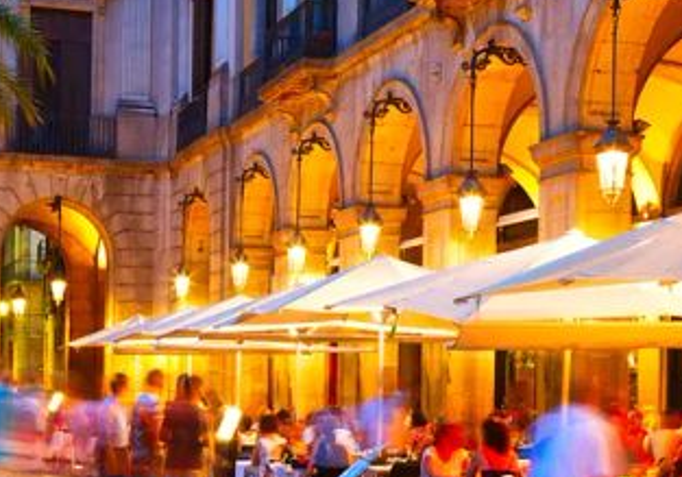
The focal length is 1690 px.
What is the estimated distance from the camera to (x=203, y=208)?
35.4 meters

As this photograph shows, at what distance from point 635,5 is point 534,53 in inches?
73.9

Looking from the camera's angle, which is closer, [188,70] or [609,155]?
[609,155]

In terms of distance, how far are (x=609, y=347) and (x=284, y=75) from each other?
12.5 metres

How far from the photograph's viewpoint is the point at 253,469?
62.5 ft

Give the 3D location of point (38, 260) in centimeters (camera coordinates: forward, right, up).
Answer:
(4259, -766, -55)

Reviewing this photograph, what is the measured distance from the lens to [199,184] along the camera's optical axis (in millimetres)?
34648

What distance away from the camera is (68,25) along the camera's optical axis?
3743 centimetres

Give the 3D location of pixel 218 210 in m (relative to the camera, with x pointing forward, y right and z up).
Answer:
(32.77, -2.37, 0.55)

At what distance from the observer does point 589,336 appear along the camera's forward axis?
48.6 ft

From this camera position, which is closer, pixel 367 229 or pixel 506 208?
pixel 367 229

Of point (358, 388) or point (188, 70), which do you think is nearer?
point (358, 388)

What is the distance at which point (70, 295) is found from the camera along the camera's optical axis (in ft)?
138

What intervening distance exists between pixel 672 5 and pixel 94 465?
8.33 metres

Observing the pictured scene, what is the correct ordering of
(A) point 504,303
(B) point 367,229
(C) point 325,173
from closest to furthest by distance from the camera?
(A) point 504,303 < (B) point 367,229 < (C) point 325,173

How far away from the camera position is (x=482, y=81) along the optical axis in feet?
68.3

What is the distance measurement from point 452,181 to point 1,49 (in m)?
17.1

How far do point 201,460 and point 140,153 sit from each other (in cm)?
2186

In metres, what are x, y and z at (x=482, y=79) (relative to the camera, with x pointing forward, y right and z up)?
(20.79, 1.73, 1.95)

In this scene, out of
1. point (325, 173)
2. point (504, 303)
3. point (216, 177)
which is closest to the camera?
point (504, 303)

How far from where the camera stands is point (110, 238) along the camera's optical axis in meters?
37.3

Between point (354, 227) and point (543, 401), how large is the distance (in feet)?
18.4

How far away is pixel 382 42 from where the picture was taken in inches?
931
